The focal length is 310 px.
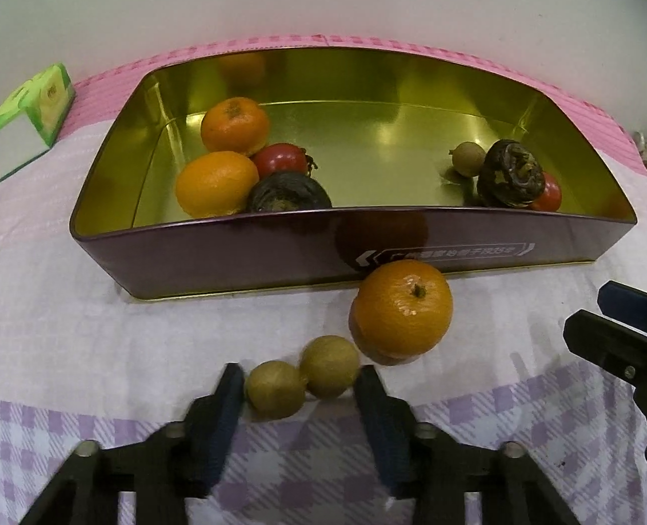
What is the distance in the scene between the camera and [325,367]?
10.5 centimetres

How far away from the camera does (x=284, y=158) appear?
150mm

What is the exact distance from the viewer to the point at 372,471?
0.105 metres

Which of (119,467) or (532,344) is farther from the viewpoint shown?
(532,344)

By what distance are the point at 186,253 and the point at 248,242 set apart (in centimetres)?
2.5

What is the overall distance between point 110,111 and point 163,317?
245 millimetres

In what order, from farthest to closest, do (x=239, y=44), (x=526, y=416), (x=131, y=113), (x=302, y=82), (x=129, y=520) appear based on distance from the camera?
(x=239, y=44), (x=302, y=82), (x=131, y=113), (x=526, y=416), (x=129, y=520)

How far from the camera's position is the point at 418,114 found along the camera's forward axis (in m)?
0.225

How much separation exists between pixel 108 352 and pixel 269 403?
9.0 centimetres

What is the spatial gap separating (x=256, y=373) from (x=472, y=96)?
0.884ft

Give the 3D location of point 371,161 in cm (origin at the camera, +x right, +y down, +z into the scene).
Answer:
(3.1, -6.5, 19.0)

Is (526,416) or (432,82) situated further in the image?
(432,82)

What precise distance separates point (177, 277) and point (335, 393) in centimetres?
8.1

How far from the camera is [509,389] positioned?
0.126 metres

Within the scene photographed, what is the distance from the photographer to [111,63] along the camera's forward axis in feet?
0.913

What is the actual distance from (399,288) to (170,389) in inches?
4.19

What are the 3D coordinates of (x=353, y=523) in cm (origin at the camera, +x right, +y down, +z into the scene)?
(1.5, 10.6, 9.3)

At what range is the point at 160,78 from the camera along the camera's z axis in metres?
0.167

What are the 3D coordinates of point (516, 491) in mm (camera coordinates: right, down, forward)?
(48, 52, 47)

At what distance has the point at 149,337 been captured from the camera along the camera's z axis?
12.6 centimetres

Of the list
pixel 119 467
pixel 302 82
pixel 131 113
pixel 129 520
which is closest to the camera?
pixel 119 467

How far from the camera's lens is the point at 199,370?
0.398 ft

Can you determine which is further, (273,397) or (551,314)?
(551,314)
